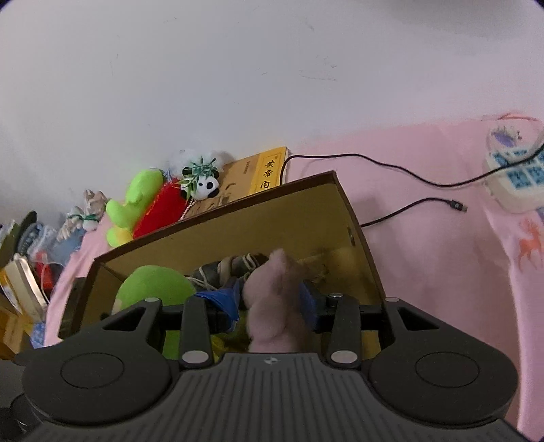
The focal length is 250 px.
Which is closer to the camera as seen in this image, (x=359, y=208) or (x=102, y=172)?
(x=359, y=208)

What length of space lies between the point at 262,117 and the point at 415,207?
0.954ft

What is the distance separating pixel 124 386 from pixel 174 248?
246mm

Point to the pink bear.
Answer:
[272,305]

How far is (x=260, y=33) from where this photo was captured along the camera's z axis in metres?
0.306

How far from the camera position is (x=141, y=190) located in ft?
1.537

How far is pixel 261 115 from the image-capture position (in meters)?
0.419

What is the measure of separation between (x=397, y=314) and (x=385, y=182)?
29.1 centimetres

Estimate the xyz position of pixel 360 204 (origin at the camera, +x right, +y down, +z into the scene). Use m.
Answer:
(0.116, -0.023, 0.321)

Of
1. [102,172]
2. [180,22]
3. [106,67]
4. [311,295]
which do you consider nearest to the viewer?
[311,295]

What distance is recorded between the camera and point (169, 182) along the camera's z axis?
0.462 metres

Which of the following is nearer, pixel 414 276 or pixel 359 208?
pixel 414 276

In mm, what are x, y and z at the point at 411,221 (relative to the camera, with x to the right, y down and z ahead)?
(166, 0, 271)

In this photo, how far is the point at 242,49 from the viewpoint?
0.329 metres

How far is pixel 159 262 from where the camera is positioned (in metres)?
0.287

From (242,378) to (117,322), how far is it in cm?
4.8

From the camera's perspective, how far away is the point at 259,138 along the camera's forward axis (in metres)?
0.455

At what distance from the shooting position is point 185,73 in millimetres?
365
